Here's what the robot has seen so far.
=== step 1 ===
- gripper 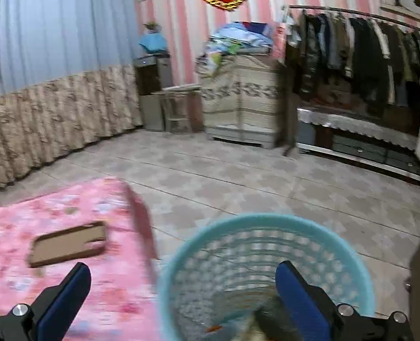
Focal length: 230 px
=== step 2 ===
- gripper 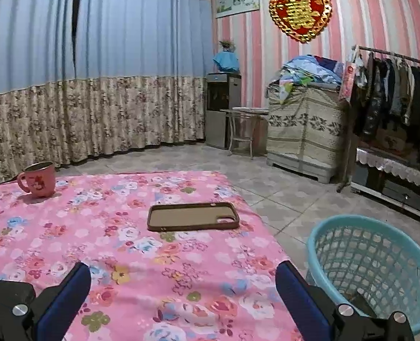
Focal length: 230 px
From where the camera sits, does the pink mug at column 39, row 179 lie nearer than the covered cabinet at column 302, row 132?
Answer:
Yes
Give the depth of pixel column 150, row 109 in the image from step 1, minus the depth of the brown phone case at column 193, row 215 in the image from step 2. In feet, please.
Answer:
8.0 ft
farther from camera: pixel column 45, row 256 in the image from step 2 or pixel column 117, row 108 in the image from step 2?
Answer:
Pixel column 117, row 108 in the image from step 2
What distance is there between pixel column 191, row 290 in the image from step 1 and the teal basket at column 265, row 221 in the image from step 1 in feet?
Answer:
0.5 ft
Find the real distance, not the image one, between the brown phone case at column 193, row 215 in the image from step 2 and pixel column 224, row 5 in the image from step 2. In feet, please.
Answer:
11.2 ft
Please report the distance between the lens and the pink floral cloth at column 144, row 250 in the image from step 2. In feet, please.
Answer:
0.9 ft
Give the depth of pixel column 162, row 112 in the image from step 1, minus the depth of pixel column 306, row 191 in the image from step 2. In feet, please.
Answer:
3.3 ft
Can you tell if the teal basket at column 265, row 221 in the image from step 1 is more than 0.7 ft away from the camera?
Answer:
Yes
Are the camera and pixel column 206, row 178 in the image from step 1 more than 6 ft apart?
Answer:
No
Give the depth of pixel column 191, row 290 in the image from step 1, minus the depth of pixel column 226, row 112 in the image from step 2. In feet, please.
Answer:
-8.5 ft
